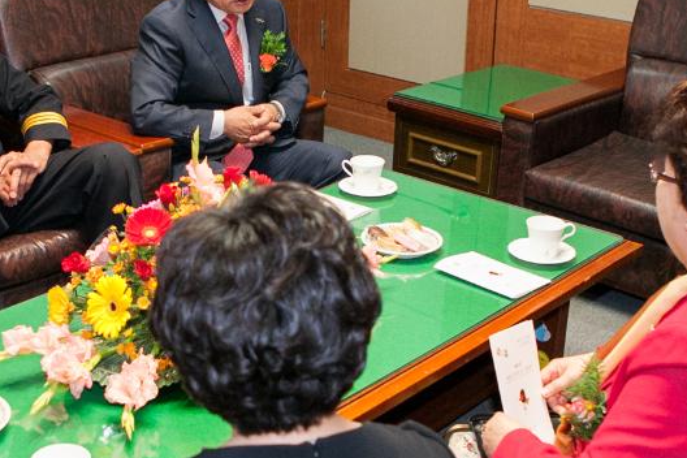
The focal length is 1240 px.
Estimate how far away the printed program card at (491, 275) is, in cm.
272.5
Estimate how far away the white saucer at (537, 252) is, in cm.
283.2
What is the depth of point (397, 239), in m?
2.845
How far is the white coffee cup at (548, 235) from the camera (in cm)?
281.6
